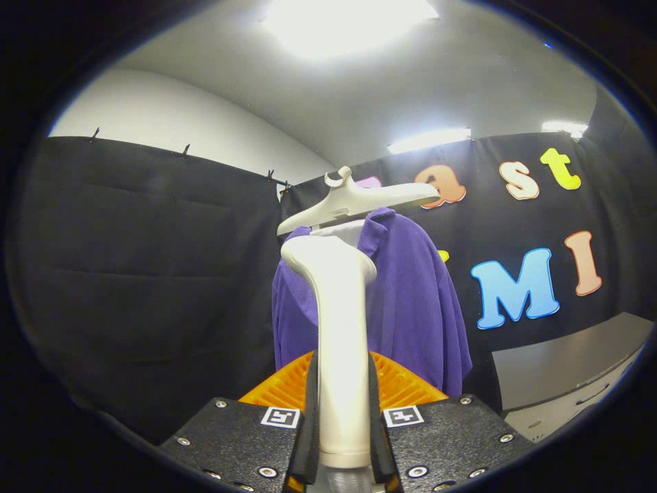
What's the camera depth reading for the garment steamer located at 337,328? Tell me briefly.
The camera is separated from the garment steamer located at 337,328 by 11.7 centimeters.
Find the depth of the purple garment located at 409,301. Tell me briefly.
The purple garment located at 409,301 appears at a camera distance of 32.6 centimeters.
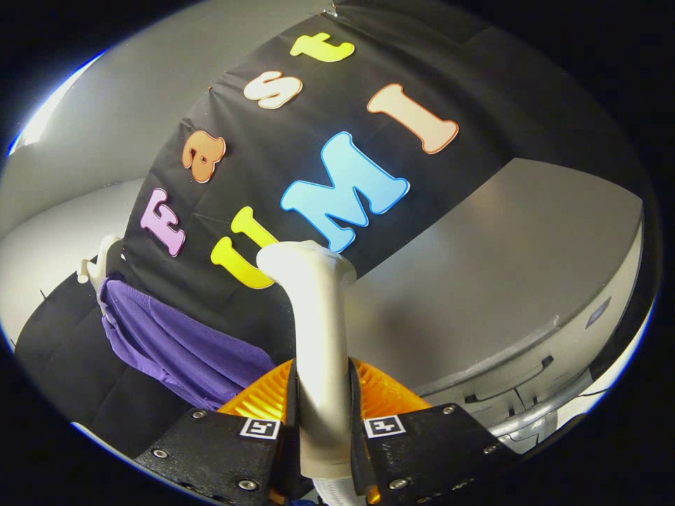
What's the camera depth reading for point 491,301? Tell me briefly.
The camera is separated from point 491,301 by 19.9 centimeters.
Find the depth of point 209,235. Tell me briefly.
Point 209,235 appears at a camera distance of 87.8 centimeters.
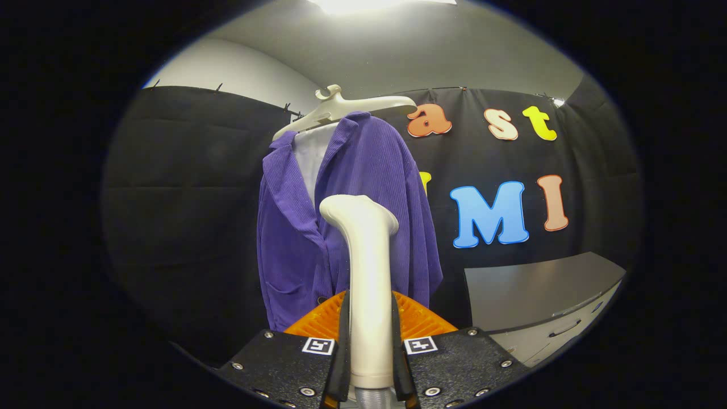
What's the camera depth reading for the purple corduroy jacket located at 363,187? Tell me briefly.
The camera is separated from the purple corduroy jacket located at 363,187 by 30.0 centimeters.
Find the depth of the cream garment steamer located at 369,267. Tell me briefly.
The cream garment steamer located at 369,267 appears at a camera distance of 12.2 centimeters.
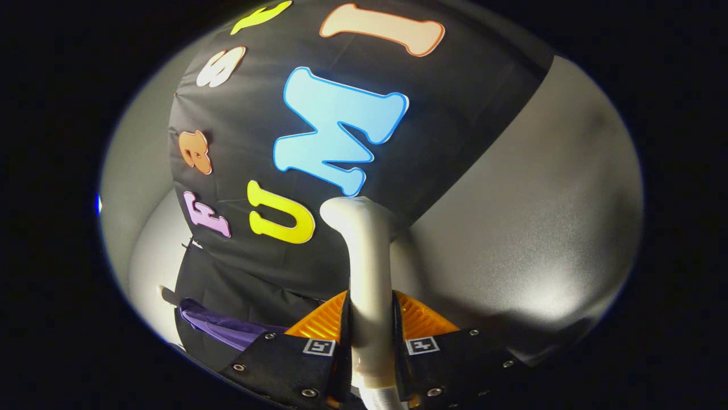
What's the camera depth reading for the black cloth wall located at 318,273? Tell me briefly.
The camera is separated from the black cloth wall located at 318,273 by 88.3 centimeters.
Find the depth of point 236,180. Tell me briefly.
Point 236,180 appears at a camera distance of 57.9 centimeters.
